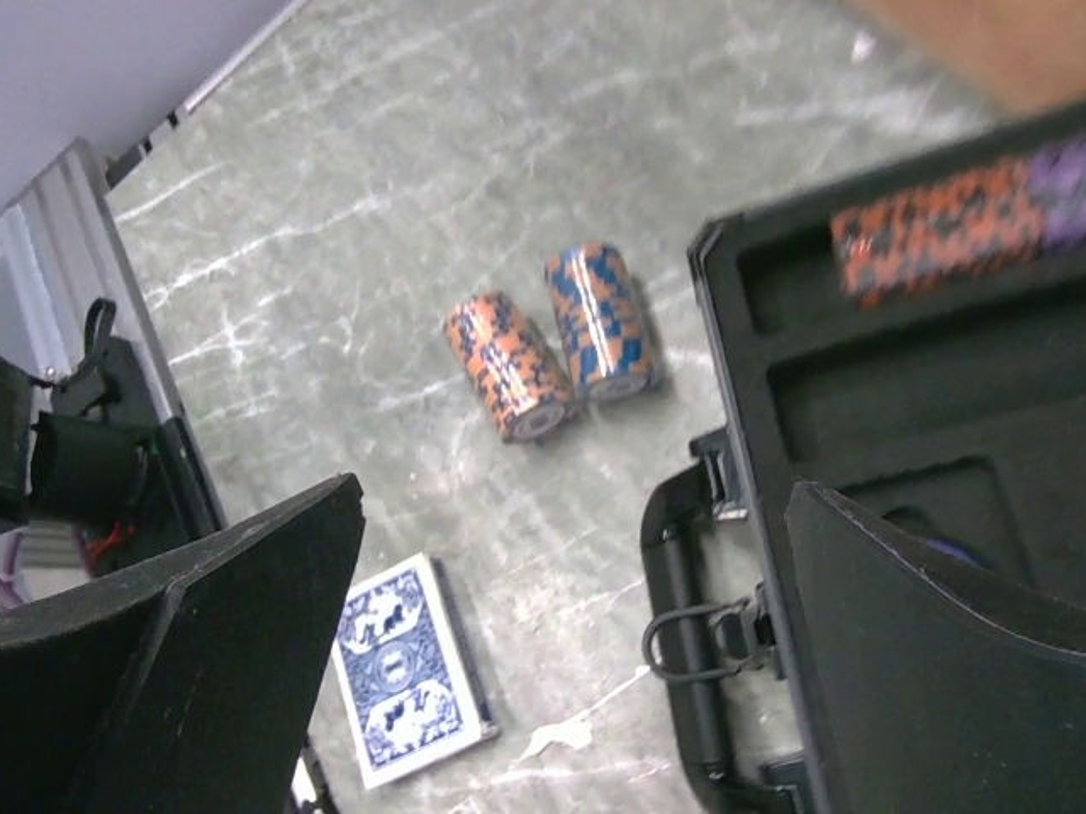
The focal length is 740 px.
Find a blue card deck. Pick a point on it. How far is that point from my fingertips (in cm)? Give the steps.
Where the fingertips would meet: pixel (572, 496), depth ≈ 14.9 cm
Blue card deck: pixel (419, 716), depth ≈ 33.9 cm
Forward = object depth - fingertip depth = 33.9 - 14.9 = 19.0 cm
Right of the fingertips ≈ -7.8 cm
Down from the fingertips ≈ 12.6 cm
Total distance = sqrt(forward^2 + right^2 + down^2) = sqrt(19.0^2 + (-7.8)^2 + 12.6^2) = 24.1 cm
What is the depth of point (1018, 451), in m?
0.247
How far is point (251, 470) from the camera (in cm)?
43.5
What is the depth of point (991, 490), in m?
0.251
